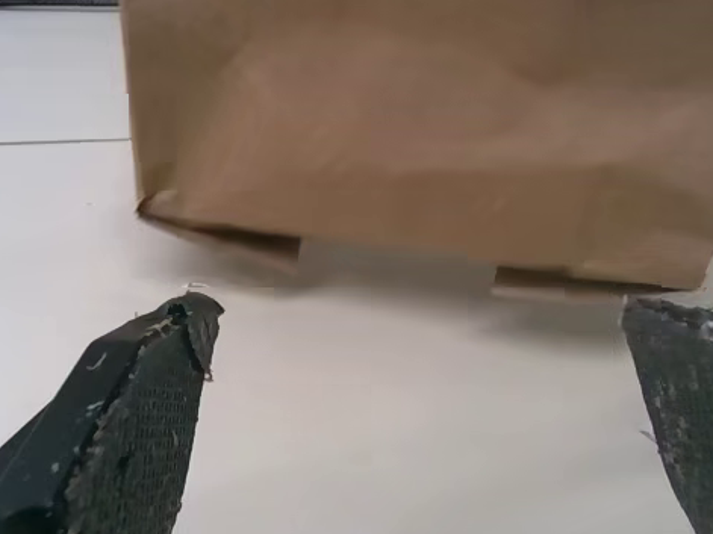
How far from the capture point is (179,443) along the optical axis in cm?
8.7

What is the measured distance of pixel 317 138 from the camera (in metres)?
0.20

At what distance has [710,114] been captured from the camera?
184mm

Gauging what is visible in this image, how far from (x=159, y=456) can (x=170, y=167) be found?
0.498 feet

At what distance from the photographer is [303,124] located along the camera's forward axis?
0.20m

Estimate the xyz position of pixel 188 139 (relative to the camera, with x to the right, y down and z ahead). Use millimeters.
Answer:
(-58, -44, 207)

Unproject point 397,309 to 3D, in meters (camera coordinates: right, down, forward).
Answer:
(0.017, 0.018, 0.254)

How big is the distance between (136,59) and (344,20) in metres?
0.07

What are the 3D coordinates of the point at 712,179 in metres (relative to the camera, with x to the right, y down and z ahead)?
(0.115, -0.029, 0.189)

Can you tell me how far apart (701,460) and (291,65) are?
15.9 cm

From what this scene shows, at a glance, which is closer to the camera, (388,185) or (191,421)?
(191,421)

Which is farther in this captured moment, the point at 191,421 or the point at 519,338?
the point at 519,338

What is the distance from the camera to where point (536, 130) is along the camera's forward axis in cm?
19.0

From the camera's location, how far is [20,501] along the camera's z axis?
0.06 meters

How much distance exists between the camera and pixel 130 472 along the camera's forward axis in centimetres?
7.0

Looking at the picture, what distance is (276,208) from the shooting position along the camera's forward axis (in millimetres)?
208

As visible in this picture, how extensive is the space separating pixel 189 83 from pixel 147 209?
5.0 centimetres

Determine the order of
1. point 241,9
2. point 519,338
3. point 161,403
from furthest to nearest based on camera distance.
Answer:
point 519,338
point 241,9
point 161,403

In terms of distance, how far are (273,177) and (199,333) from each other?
4.49 inches

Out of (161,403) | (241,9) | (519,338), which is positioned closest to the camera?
(161,403)

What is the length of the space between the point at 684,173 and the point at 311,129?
0.400 ft

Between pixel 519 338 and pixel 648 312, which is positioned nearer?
pixel 648 312

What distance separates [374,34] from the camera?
183 mm
